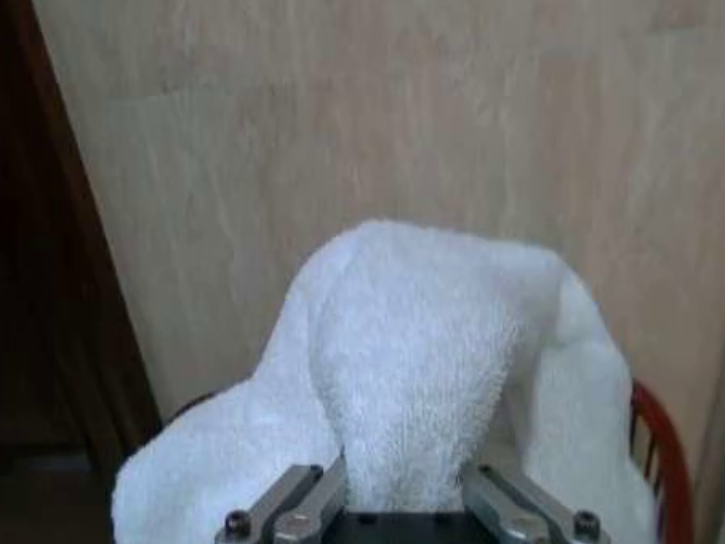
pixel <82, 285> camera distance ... 58 cm
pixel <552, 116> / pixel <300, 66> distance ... 23 cm
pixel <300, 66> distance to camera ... 47 cm
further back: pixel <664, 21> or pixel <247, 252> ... pixel <247, 252>
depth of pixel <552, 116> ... 45 cm
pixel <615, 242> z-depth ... 49 cm
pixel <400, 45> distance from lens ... 45 cm
